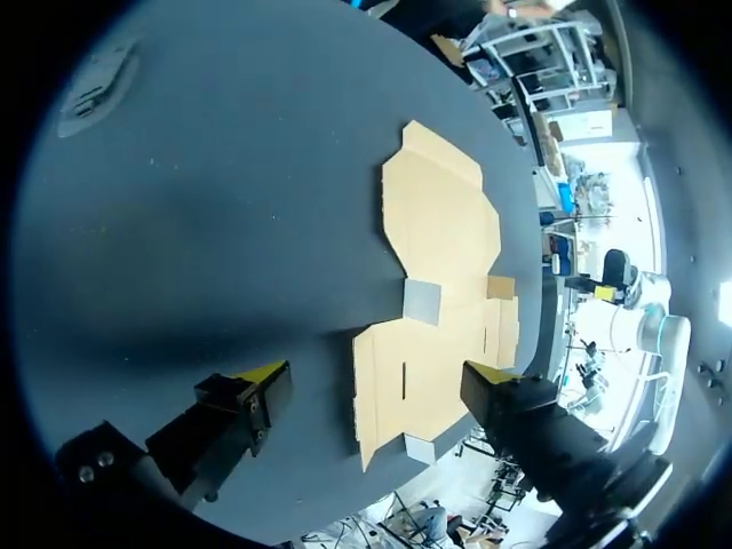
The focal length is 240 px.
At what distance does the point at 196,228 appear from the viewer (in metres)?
0.116

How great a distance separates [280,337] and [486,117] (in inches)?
22.35

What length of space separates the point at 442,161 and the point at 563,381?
4.507 metres

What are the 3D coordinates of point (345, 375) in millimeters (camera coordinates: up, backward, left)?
(-78, -192, 26)

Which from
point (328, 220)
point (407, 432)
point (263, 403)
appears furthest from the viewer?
point (407, 432)

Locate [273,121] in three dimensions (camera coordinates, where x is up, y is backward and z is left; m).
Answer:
(0.124, -0.141, 0.079)

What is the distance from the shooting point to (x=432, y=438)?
0.282m

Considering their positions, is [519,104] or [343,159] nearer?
[343,159]

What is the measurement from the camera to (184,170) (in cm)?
10.5

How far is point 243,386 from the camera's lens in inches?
2.79

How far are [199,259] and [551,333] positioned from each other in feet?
4.376

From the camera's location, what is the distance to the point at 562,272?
10.292ft

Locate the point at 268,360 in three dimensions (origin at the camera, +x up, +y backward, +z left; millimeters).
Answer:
(-54, -149, 75)

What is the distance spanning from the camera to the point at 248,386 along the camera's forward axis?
0.238 ft

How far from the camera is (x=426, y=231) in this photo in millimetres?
251

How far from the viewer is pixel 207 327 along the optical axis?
0.402 ft

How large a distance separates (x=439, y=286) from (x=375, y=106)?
0.195m

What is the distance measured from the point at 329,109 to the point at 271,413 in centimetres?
22.7

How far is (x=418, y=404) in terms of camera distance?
0.255 metres

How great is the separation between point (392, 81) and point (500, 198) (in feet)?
0.977

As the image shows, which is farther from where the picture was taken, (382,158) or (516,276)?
(516,276)

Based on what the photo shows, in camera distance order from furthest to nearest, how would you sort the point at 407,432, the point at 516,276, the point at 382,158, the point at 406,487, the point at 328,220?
the point at 406,487 > the point at 516,276 > the point at 407,432 > the point at 382,158 > the point at 328,220

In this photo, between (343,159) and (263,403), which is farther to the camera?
(343,159)
